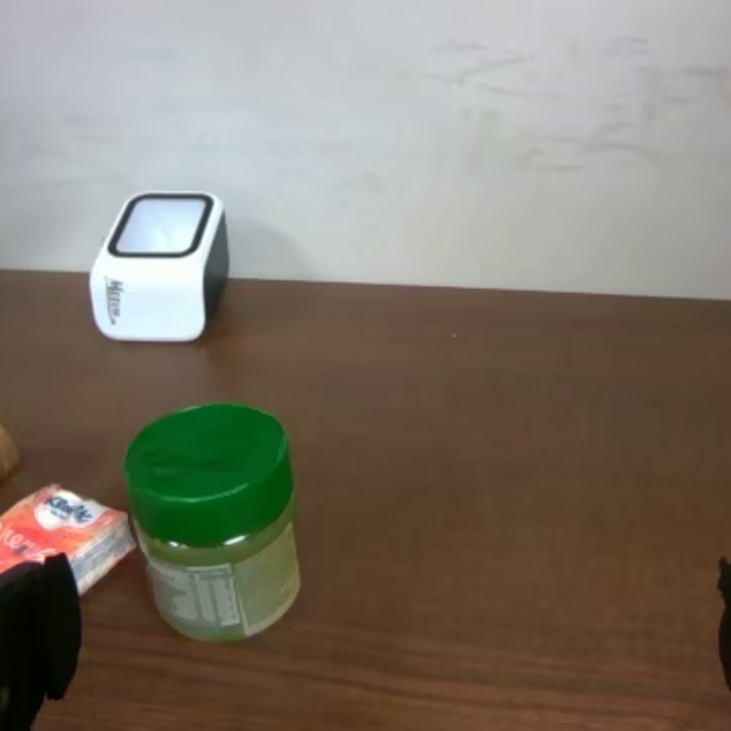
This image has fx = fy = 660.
### Measuring sideways from the jar, which edge of the frame, right or left, could a ruler reach only in the longest distance?
(A) left
(B) right
B

### If the jar were pushed to the right in the image, would it end up nearer the photo's centre?
(A) yes
(B) no
A

### Should a stitched panorama frame go on the left or right edge to reveal more space on the side of the gripper opposite the orange-white packet @ column 55, row 520?
(A) left
(B) right
B

